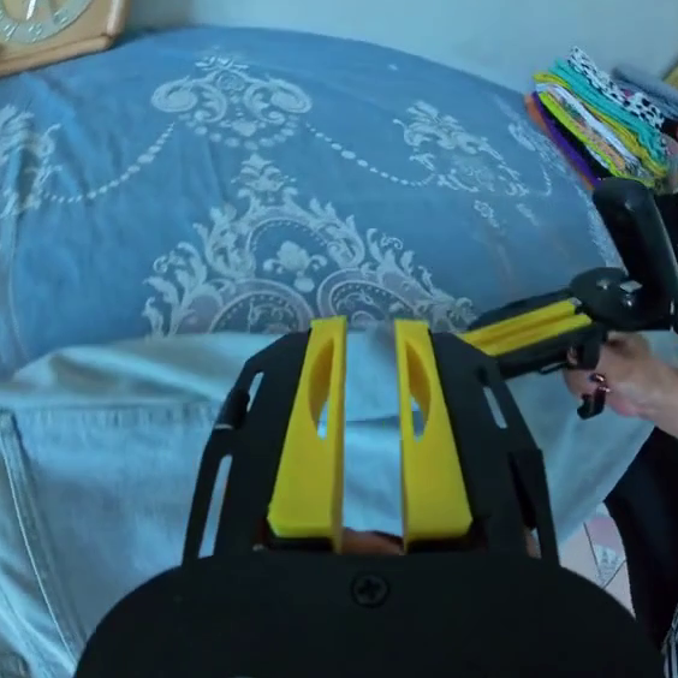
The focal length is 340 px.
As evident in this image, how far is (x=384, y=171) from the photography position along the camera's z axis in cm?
61.7

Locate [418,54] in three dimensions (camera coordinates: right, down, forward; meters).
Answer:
(0.273, -1.062, 0.974)

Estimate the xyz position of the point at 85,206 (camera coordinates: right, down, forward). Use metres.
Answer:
(-0.390, -0.198, 0.414)

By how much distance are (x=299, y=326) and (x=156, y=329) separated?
180 mm

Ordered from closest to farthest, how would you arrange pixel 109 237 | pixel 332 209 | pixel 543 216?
pixel 109 237 < pixel 332 209 < pixel 543 216

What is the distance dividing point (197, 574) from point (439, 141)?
35.75 inches

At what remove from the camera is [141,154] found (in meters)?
0.478

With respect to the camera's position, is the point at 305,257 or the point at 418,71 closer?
the point at 305,257

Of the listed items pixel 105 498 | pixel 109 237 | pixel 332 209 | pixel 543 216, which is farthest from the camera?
pixel 543 216

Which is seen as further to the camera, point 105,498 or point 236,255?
point 236,255

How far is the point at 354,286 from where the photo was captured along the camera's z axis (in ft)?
1.598

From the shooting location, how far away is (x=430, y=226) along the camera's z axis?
588 mm

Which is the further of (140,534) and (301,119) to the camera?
(301,119)

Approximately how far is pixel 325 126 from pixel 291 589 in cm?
75.2

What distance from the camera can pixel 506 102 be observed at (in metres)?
1.054

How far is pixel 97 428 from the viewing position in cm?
27.0

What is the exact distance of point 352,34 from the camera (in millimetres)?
852

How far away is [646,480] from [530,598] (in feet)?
2.597

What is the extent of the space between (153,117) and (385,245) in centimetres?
51.6

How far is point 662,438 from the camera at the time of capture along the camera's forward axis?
1.611 ft

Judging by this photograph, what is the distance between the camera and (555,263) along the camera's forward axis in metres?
0.671

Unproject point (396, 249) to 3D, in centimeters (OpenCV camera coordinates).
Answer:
(9.3, -14.8, 54.0)

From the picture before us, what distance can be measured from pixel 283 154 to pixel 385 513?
58.8 centimetres
